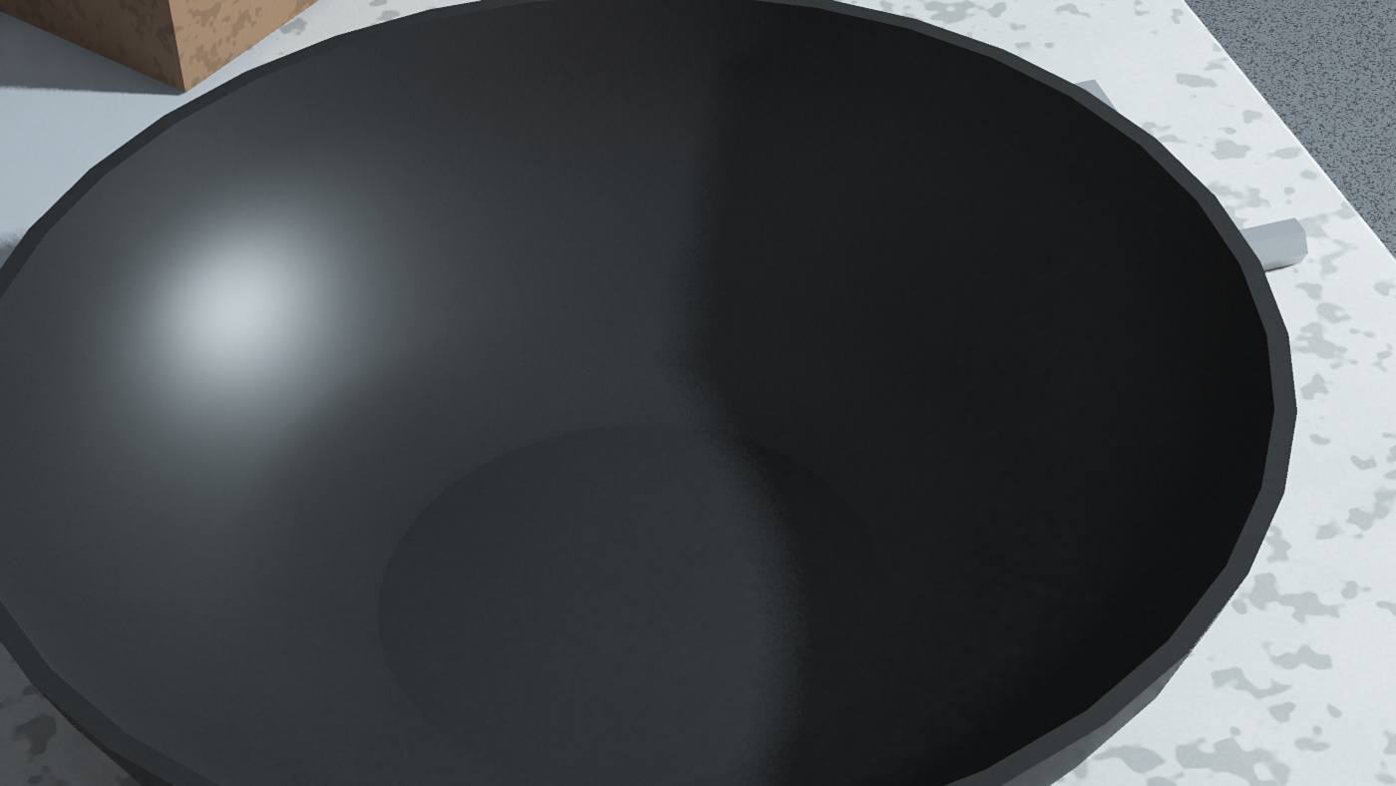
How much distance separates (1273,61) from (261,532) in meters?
1.801

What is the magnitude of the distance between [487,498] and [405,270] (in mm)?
43

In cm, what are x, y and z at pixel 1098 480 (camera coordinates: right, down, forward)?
(5.9, 1.3, 41.7)

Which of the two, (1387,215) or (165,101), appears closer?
(165,101)

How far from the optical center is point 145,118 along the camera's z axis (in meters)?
0.525

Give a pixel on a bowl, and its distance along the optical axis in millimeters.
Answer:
(630, 411), 454 millimeters

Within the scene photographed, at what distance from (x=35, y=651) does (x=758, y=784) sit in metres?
0.102

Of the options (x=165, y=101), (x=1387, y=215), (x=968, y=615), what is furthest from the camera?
(x=1387, y=215)

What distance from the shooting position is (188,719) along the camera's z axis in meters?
0.387

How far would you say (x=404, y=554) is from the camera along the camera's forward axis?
432 millimetres

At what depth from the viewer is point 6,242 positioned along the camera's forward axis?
1.634 feet

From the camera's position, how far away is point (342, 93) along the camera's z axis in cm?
45.4

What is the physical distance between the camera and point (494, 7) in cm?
45.9

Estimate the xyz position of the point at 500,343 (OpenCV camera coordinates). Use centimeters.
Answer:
(-3.2, -0.8, 46.0)

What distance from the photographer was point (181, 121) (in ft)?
1.437

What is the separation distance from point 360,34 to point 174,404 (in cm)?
6.8

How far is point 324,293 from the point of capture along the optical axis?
0.453 metres

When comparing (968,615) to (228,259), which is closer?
(968,615)
